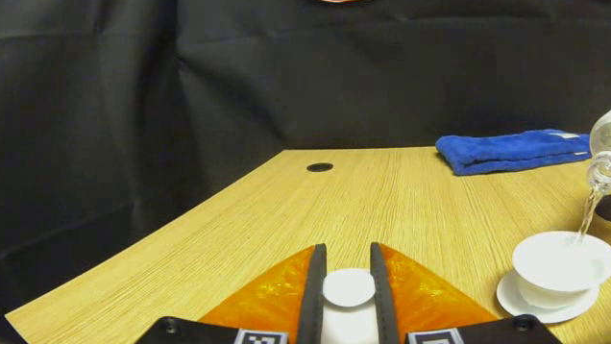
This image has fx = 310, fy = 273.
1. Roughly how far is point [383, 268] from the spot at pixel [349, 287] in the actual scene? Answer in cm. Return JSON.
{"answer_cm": 2.0}
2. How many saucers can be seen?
There is one saucer.
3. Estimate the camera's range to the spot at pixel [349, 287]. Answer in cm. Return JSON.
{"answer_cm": 11.6}
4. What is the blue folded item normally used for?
Wiping or drying things
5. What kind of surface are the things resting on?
They are on a light wood-grain table.
